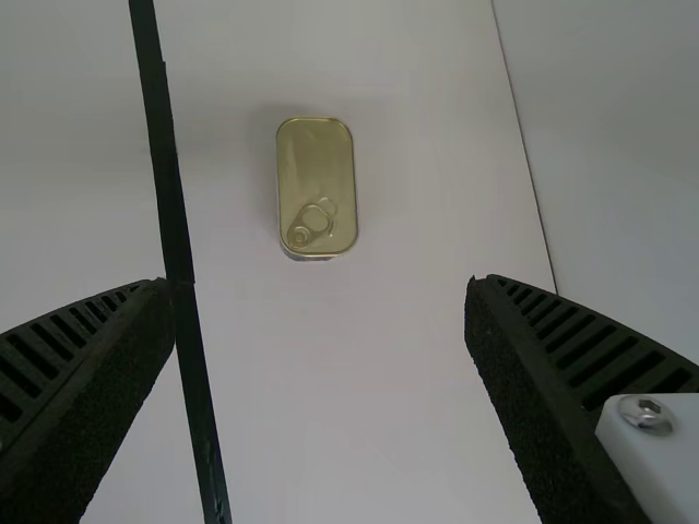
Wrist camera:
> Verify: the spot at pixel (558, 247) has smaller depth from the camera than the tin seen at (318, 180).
No.
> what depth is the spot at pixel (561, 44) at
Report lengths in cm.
Roughly 33.8 cm from the viewpoint.
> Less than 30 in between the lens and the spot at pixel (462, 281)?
Yes.
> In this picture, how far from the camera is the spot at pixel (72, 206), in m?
Its depth is about 0.309 m.
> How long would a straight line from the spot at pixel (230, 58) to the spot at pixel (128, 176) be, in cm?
approx 12.7 cm
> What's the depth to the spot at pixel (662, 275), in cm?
The camera is 28.9 cm from the spot at pixel (662, 275).
